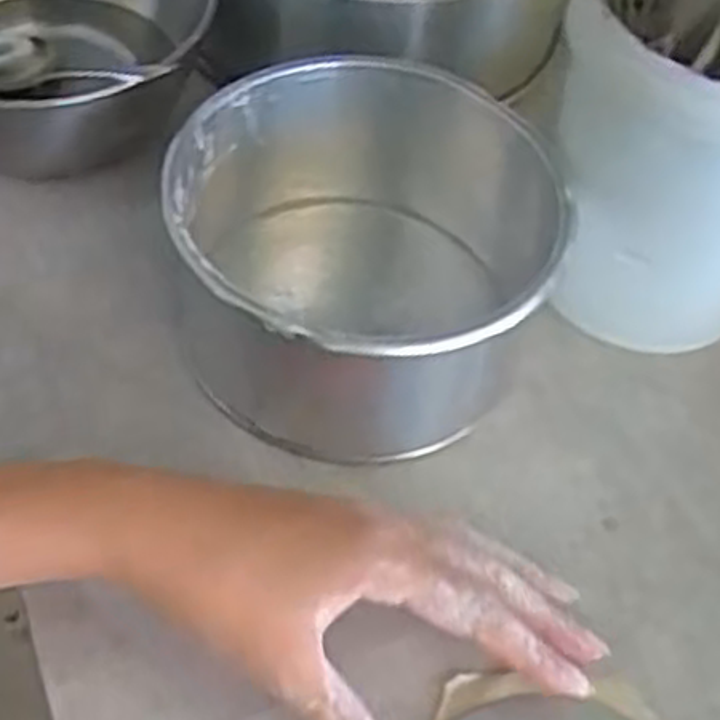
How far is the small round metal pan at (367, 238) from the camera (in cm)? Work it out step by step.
Endpoints: (161, 217), (570, 217)
True span ≈ 16.1 cm
Apparent span = 570 - 161 = 409 px
Focal length ≈ 1150 px
Depth = focal length · true span / apparent span = 1150 · 16.1 / 409 = 45.3 cm
